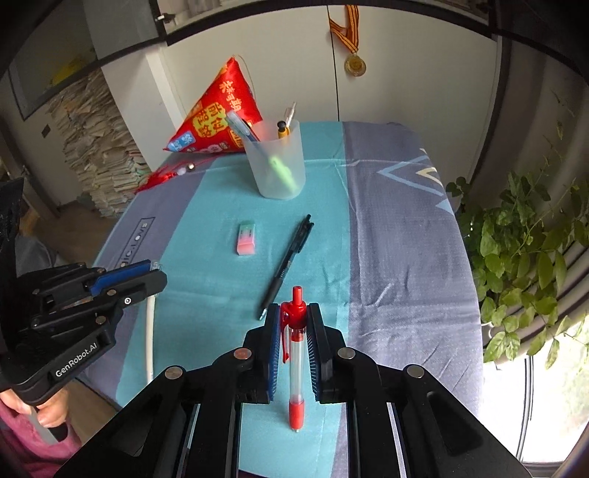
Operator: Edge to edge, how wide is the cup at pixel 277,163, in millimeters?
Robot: roughly 69mm
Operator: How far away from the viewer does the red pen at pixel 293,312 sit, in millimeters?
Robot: Approximately 118mm.
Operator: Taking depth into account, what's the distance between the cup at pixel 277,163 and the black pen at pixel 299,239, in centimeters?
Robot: Around 9.6cm, point to point.
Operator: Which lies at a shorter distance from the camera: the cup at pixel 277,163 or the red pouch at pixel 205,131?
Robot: The cup, by the look of it.
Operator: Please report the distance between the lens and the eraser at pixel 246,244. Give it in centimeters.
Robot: Maybe 26.0cm.
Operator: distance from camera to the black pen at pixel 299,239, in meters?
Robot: The black pen at pixel 299,239 sits about 0.258m away.
